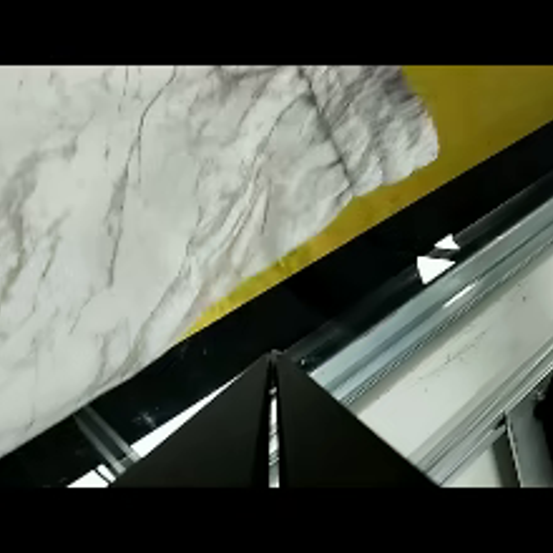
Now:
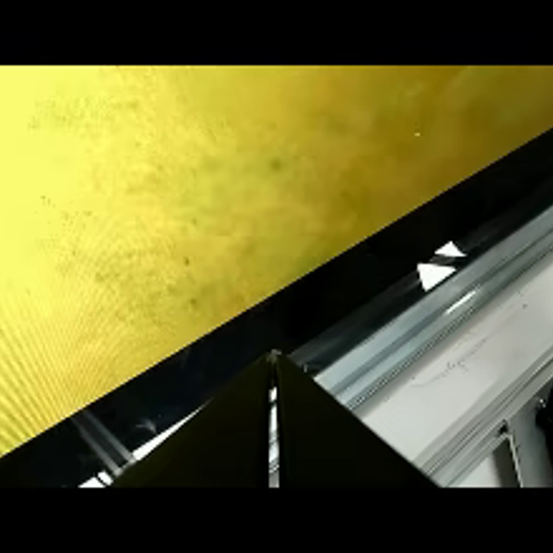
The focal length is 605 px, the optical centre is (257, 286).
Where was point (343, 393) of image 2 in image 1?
[340, 388]
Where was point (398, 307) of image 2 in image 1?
[398, 300]
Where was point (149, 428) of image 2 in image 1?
[147, 421]
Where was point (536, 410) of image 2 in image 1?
[535, 403]
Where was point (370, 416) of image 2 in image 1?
[368, 410]
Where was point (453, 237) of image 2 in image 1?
[453, 229]
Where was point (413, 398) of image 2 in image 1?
[412, 391]
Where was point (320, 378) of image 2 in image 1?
[316, 373]
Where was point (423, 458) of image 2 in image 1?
[420, 453]
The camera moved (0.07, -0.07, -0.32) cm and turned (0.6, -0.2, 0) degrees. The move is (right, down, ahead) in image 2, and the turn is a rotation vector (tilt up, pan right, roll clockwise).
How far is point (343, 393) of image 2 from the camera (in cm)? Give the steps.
Match in image 1: (340, 388)
Lens distortion: small
Corrected for the turn = (340, 388) rotated by (-0.6, 0.2, 0) degrees = (342, 395)
Shift in y = 395 - 393 = 2 px, too small to triangulate
Estimated depth ≈ 39.7 cm
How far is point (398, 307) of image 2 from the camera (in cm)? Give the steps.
Match in image 1: (398, 300)
Lens distortion: small
Corrected for the turn = (398, 300) rotated by (-0.6, 0.2, 0) degrees = (400, 306)
Shift in x = 400 - 398 = 2 px, too small to triangulate
Estimated depth ≈ 41.8 cm
